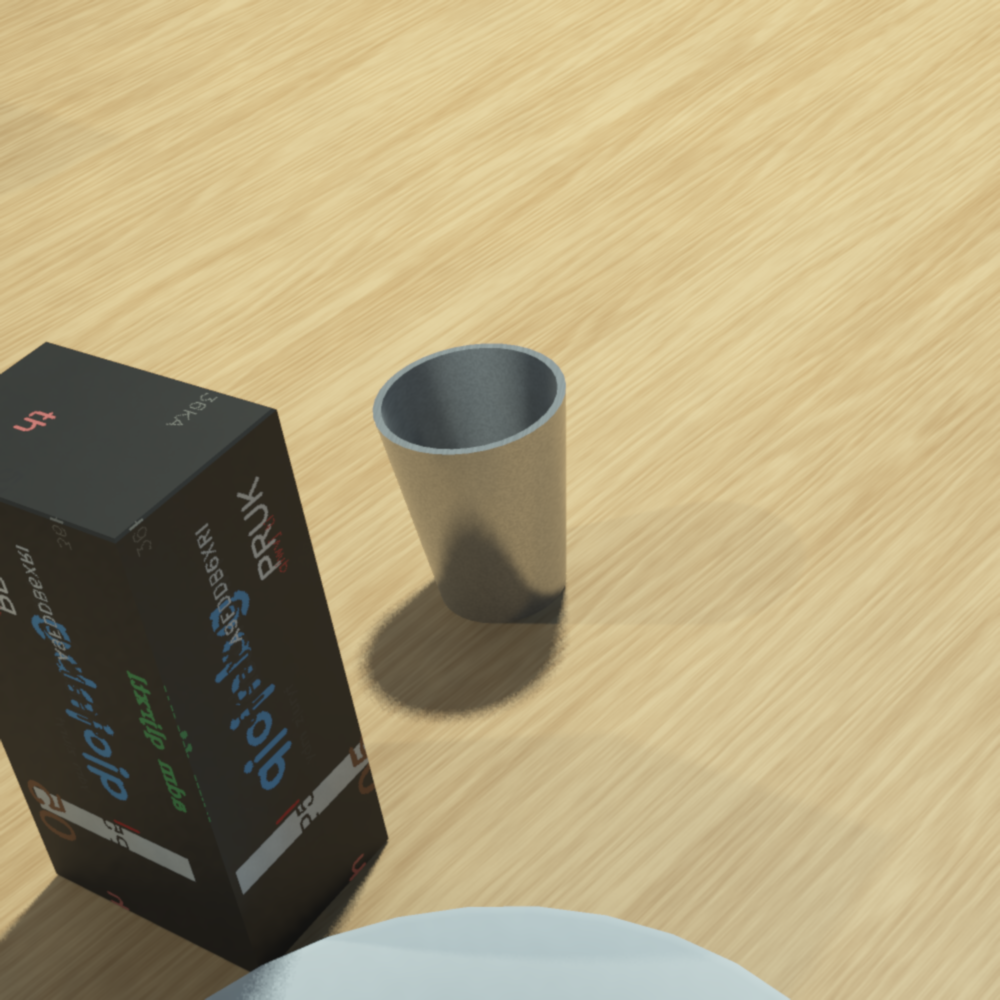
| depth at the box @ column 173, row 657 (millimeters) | 509 |
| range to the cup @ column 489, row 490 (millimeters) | 654 |
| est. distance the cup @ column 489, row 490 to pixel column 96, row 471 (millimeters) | 181 |
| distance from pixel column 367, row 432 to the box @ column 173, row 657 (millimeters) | 313 |
